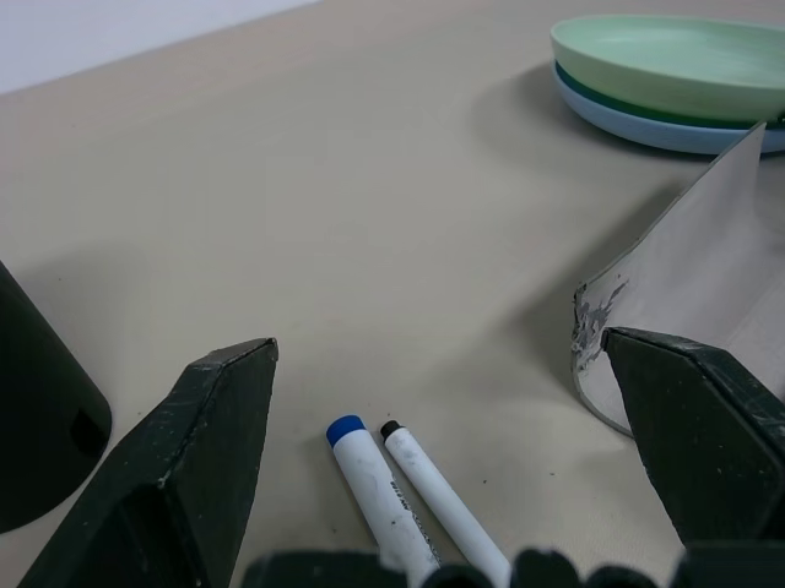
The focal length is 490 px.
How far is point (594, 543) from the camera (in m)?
0.129
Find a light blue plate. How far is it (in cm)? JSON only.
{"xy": [655, 134], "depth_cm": 25.9}
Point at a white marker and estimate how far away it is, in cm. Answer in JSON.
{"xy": [407, 551], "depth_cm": 11.9}
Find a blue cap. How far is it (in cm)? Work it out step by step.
Location: (350, 423)
Edges: (326, 437), (359, 419)
Size in pixels = √((359 - 326)² + (437 - 419)²) = 38 px
True size ≈ 1.2 cm
Depth = focal length × true size / size in pixels = 490 × 1.2 / 38 = 15.5 cm
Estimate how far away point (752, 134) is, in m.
0.192
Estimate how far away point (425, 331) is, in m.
0.189
